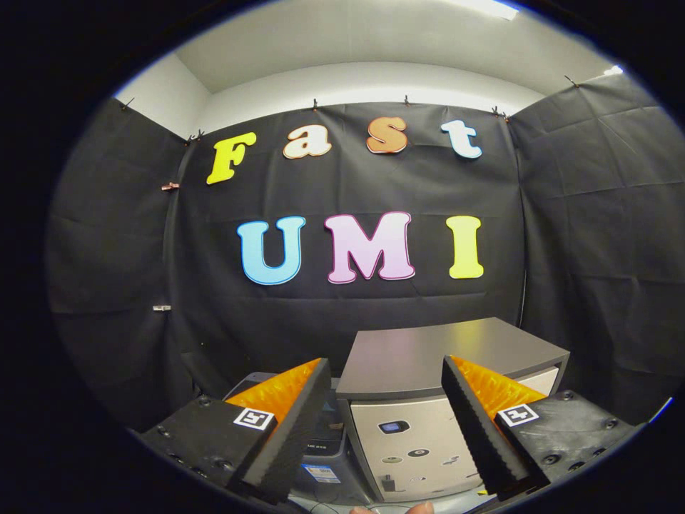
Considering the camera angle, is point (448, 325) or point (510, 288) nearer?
point (448, 325)

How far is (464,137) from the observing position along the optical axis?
2.931ft

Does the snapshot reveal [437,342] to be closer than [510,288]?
Yes

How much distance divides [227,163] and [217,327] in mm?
949

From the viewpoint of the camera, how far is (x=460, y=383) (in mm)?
94

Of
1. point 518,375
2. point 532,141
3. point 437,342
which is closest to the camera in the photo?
point 518,375

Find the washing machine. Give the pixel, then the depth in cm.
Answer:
(424, 399), 24.0 cm

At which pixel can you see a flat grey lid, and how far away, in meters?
(429, 350), 0.371 meters

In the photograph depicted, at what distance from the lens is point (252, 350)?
0.946 m

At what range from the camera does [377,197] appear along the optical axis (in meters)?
0.938

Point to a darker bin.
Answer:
(325, 445)

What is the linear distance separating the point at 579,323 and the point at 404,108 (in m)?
1.392

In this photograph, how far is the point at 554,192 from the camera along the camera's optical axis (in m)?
0.622

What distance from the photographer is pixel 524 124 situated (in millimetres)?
697

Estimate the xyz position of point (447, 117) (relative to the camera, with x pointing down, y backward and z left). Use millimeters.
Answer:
(-854, -922, -497)

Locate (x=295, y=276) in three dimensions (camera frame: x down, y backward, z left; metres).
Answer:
(0.090, -0.949, 0.195)

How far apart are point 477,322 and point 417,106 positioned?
121.8cm

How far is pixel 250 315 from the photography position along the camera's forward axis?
957mm

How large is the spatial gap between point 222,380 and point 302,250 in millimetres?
906

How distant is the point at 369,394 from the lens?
0.252 m
